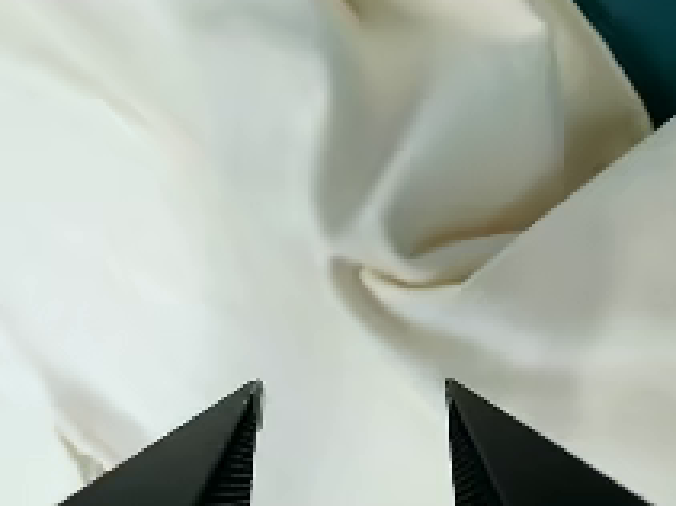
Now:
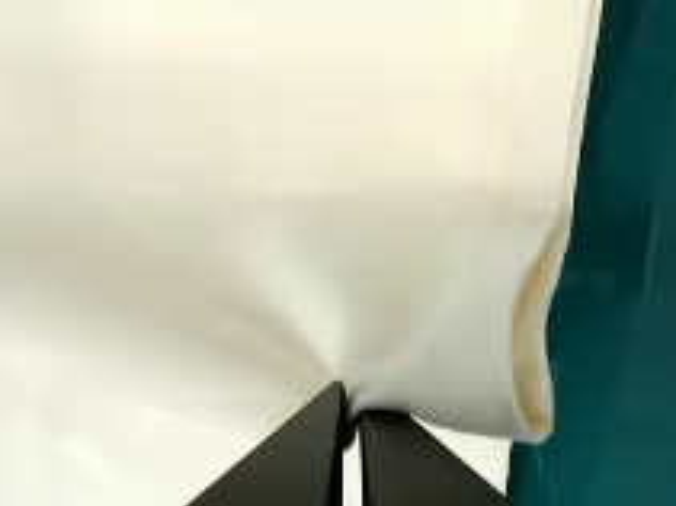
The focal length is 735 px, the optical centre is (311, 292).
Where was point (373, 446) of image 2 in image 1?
on the gripper
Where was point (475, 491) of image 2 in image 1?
on the gripper
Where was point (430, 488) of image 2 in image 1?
on the gripper
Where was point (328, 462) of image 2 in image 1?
on the gripper
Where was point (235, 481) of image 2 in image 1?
on the gripper
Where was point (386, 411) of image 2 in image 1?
on the gripper
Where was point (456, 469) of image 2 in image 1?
on the gripper
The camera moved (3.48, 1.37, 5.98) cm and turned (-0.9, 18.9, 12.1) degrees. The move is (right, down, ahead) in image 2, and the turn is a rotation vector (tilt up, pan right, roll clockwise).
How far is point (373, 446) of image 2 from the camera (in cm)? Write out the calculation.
In image 1: it moves with the camera, so can't triangulate
Estimated depth ≈ 14.1 cm
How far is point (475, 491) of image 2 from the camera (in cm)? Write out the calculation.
In image 1: it moves with the camera, so can't triangulate
Estimated depth ≈ 11.4 cm
